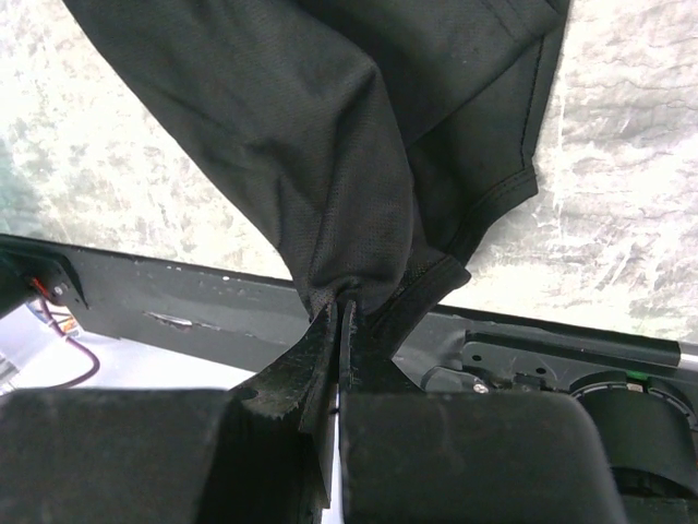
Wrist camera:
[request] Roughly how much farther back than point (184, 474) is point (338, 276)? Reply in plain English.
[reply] The difference in camera distance, point (338, 276) minus point (184, 474), is 13.5 cm.
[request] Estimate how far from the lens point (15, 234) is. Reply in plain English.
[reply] The estimated depth of point (15, 234) from the camera is 46.1 cm.
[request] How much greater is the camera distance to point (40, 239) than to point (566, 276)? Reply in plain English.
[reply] Measured from the camera, point (40, 239) sits behind point (566, 276) by 21.2 cm.
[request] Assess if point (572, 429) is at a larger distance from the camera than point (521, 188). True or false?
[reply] False
